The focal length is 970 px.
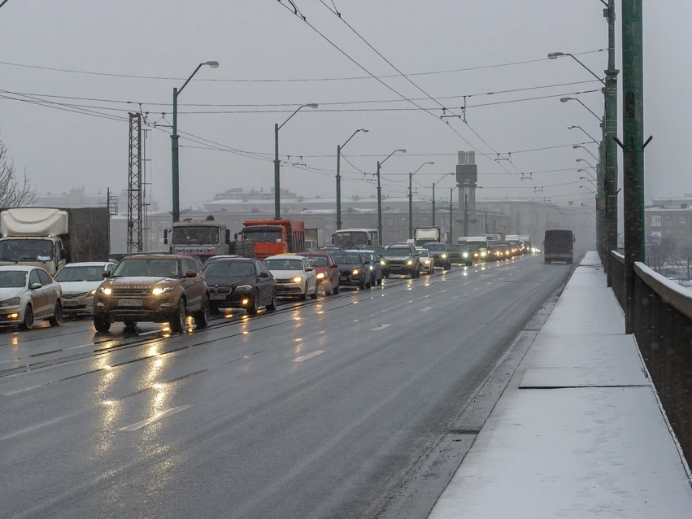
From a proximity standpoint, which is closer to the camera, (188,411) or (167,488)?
(167,488)

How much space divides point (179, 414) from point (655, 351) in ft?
17.8

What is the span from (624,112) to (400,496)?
11775 mm

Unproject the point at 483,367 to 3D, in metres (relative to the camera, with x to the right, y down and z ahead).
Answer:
(2.08, 1.63, 14.66)

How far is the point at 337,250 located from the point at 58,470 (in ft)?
132

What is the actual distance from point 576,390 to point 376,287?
101ft

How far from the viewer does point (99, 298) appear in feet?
66.8

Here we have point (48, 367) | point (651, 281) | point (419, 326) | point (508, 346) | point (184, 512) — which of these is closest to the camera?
point (184, 512)

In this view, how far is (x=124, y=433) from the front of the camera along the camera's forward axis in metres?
9.20

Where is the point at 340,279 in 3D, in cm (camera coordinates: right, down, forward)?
(-24, 84, 4081)

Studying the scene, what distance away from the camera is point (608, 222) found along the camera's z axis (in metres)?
35.1

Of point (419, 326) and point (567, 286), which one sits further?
point (567, 286)

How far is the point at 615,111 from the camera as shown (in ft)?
108

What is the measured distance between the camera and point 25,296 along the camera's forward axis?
22.0 meters

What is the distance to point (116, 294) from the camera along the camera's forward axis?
2025 cm

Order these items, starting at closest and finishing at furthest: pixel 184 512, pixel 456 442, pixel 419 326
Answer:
1. pixel 184 512
2. pixel 456 442
3. pixel 419 326

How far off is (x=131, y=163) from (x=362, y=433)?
5041 cm

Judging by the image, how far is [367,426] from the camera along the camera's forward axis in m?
9.75

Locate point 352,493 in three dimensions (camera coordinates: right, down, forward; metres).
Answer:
(0.05, 1.71, 7.09)

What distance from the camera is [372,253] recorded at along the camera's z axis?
4457 cm

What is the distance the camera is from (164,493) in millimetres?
6936

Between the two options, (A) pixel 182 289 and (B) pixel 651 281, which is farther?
(A) pixel 182 289

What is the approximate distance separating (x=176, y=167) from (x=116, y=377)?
2854cm
